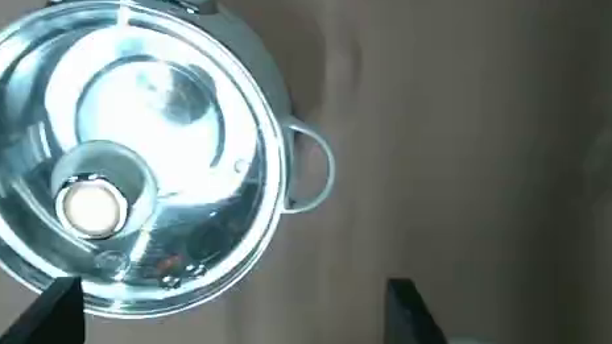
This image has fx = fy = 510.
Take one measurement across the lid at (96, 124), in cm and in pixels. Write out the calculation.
Real size ≈ 23.8 cm
Endpoints: (37, 13), (193, 305)
Apparent size = √((193 − 37)² + (305 − 13)²) = 331 px
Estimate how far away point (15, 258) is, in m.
0.39
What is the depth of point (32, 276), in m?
0.40
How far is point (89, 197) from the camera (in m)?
0.31
